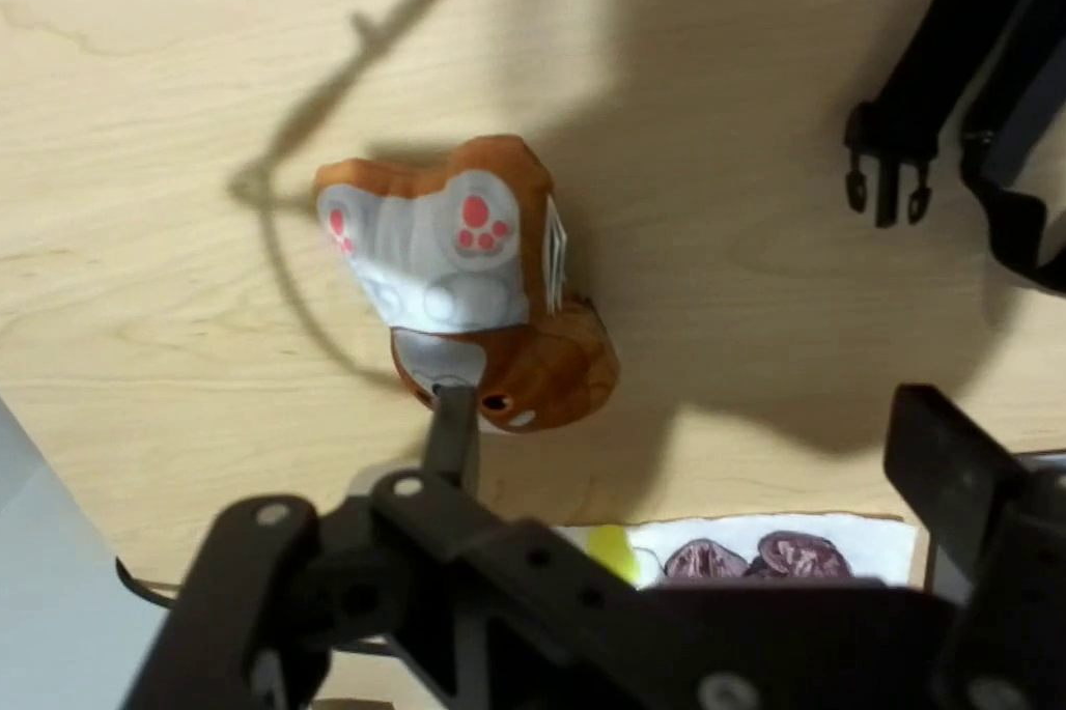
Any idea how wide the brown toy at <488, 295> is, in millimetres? about 74 millimetres
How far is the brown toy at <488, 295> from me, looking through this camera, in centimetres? about 26.1 centimetres
